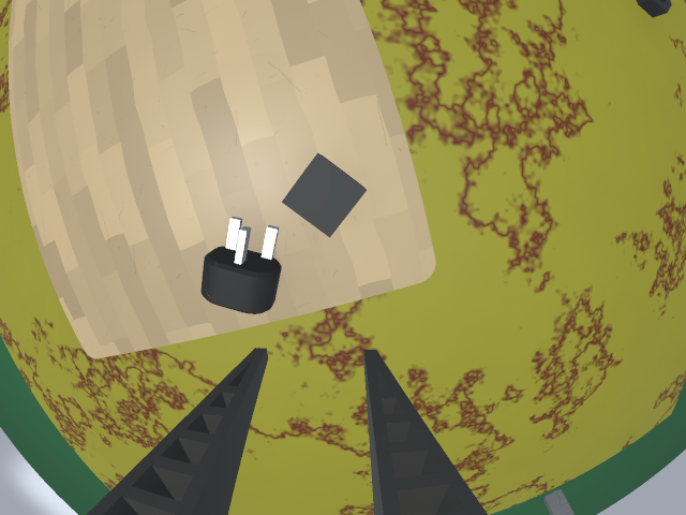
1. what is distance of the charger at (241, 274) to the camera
6.0 inches
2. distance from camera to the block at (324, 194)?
5.8 inches
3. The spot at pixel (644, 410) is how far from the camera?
9.6 inches
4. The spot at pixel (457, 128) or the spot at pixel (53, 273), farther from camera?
The spot at pixel (53, 273)
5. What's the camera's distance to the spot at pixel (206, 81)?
6.1 inches
